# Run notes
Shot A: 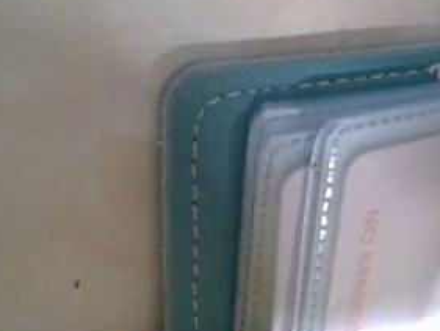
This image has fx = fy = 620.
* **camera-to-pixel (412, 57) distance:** 8 cm.
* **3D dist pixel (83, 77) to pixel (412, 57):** 5 cm.
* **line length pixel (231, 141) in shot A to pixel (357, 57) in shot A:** 2 cm.
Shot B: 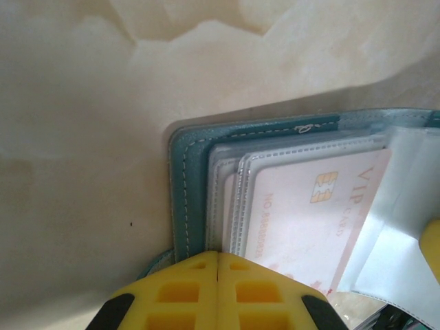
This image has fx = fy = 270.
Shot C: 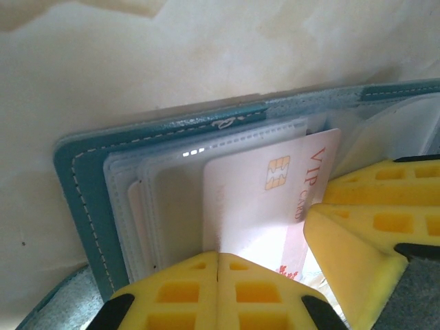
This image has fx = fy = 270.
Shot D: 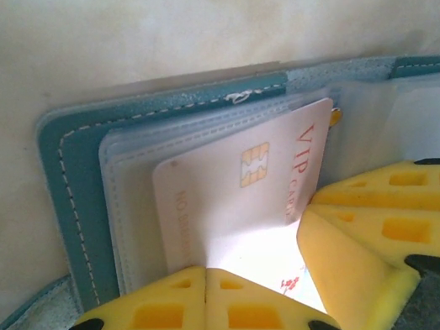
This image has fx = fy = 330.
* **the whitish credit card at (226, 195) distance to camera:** 8 cm.
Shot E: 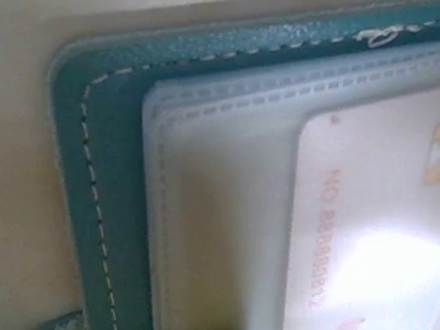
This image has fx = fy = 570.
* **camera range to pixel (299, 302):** 9 cm.
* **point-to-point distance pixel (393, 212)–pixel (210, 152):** 4 cm.
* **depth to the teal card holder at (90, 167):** 7 cm.
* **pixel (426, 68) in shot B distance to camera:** 12 cm.
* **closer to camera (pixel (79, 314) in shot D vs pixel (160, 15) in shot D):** Pixel (160, 15) in shot D.
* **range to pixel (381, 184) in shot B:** 12 cm.
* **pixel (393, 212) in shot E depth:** 9 cm.
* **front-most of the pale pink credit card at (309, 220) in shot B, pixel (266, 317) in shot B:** Pixel (266, 317) in shot B.
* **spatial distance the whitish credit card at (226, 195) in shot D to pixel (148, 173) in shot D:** 2 cm.
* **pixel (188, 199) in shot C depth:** 8 cm.
